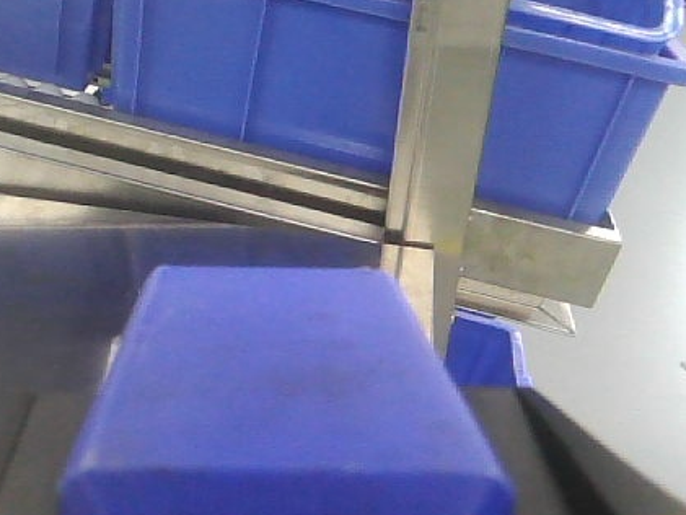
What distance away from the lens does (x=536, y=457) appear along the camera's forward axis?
0.100 meters

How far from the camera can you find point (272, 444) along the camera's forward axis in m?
0.078

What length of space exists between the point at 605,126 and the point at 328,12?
23.7cm

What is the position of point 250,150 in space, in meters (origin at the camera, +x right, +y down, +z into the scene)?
(-0.079, -0.091, 0.674)

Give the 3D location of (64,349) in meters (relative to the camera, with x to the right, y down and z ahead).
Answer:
(-0.176, 0.059, 0.499)

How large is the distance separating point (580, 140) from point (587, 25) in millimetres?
94

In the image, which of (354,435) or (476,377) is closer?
(354,435)

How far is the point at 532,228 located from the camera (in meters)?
0.675

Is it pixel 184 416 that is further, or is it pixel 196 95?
pixel 196 95

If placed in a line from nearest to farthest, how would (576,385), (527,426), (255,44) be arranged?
(527,426) → (255,44) → (576,385)

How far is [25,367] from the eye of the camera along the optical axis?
48.0 centimetres

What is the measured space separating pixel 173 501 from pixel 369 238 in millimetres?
584

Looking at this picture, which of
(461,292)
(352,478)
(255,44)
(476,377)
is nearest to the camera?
(352,478)

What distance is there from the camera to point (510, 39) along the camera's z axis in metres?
0.613

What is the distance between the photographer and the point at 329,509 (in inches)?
2.89

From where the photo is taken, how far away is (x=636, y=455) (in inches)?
60.43

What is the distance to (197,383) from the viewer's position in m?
0.088

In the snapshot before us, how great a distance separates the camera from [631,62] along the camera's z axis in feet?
2.028

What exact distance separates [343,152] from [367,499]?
24.61 inches

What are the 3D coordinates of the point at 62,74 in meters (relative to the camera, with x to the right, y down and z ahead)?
(-0.264, -0.173, 0.735)

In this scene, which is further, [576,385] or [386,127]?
[576,385]

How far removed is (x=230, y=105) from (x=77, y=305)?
0.756ft

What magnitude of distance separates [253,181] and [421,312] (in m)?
0.204
